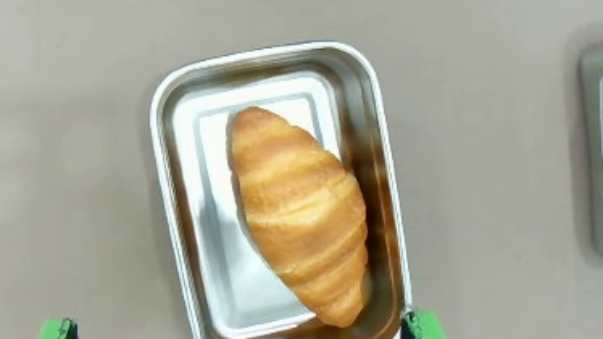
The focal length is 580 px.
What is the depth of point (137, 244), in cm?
36.5
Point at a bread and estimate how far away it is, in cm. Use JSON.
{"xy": [302, 200], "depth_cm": 32.0}
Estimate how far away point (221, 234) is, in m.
0.366
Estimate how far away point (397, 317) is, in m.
0.331
